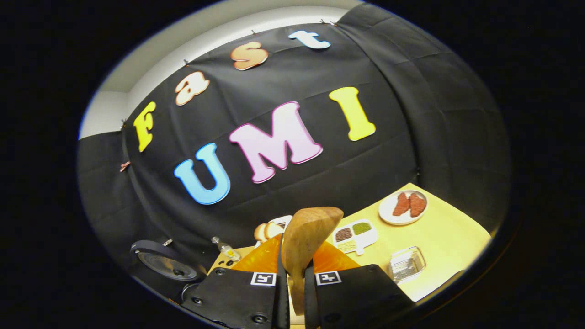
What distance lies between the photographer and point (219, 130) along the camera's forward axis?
0.648 m

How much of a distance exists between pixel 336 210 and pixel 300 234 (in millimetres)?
26

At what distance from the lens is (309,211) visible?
0.083 metres

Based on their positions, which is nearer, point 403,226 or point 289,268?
point 289,268

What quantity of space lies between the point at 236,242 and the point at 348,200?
73.3cm

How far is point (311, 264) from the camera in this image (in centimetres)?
8.2

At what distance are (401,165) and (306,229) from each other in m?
0.872

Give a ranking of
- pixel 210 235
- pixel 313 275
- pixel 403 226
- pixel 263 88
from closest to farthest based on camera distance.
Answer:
pixel 313 275 < pixel 403 226 < pixel 263 88 < pixel 210 235

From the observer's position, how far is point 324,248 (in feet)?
0.339

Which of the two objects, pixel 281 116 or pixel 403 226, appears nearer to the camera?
pixel 403 226

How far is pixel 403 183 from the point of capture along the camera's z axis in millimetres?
698

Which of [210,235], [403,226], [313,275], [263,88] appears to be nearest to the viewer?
[313,275]

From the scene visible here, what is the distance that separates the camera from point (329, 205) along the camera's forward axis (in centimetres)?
71.3

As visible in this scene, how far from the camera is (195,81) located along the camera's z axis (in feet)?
1.906

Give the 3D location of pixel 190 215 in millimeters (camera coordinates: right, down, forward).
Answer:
(-686, 356, 745)

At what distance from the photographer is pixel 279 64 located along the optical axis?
0.593m

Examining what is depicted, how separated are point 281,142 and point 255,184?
0.260 m

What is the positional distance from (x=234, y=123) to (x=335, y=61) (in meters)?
0.688

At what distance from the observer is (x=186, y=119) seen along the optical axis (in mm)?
634

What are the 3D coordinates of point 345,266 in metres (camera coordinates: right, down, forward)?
(0.035, 0.075, 0.073)

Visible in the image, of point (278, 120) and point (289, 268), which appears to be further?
point (278, 120)

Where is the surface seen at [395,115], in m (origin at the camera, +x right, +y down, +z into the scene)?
(0.585, -0.345, 0.637)

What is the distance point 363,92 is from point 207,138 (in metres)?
0.873
